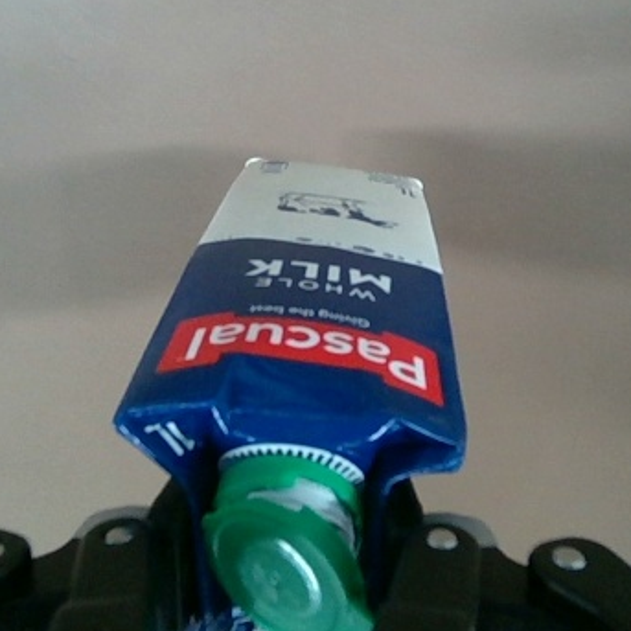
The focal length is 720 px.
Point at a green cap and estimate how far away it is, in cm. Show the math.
Position in the image: (284, 569)
Edge pixels: (212, 566), (356, 552)
Apparent span = sqrt((356 - 212)^2 + (566 - 552)^2) = 145 px
Physical span: about 2.6 cm
Distance from the camera = focal length * physical span / apparent span = 720 * 2.6 / 145 = 12.9 cm
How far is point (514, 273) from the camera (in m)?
0.465
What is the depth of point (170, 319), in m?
0.148
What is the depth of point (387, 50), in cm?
41.7
